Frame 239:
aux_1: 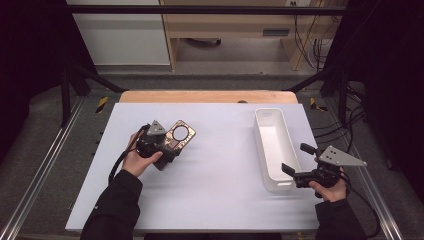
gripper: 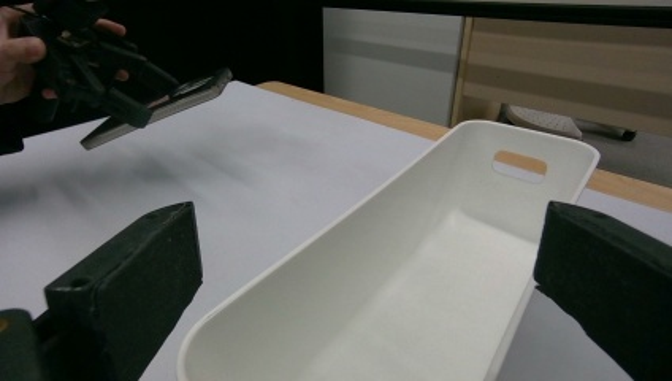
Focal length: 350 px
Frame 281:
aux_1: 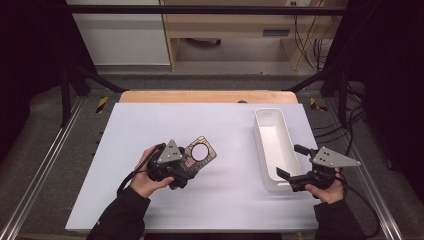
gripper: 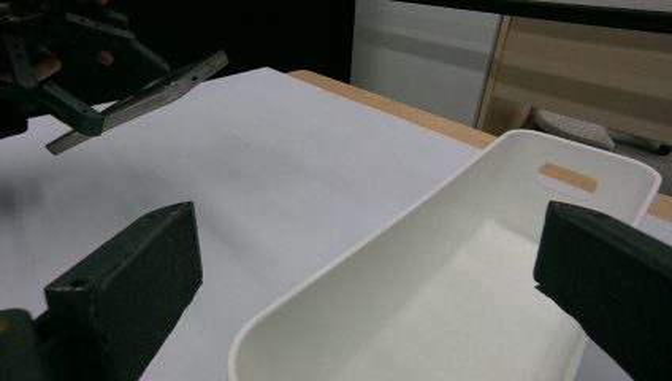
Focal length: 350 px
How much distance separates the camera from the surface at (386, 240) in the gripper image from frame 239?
Somewhere near 238 mm.

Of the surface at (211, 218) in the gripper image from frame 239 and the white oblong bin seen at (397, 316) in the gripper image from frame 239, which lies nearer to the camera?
The white oblong bin seen at (397, 316) in the gripper image from frame 239, by the look of it.

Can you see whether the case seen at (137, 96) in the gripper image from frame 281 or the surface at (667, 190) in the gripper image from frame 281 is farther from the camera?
The surface at (667, 190) in the gripper image from frame 281 is further away.

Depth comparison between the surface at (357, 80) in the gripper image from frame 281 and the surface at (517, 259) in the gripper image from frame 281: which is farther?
That's the surface at (357, 80) in the gripper image from frame 281.

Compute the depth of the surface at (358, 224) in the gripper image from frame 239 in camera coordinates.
203 mm, roughly.

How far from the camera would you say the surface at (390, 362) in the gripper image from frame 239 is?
213 mm, roughly.

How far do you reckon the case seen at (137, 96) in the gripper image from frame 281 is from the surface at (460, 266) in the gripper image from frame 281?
The distance is about 275 mm.

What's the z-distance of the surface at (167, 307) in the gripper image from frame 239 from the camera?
I'd say 75 mm.

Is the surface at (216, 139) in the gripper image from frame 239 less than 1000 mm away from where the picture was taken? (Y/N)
Y.

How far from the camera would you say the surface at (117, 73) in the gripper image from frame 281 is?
The depth is 1050 mm.

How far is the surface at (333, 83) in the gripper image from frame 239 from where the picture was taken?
That's 1853 mm.

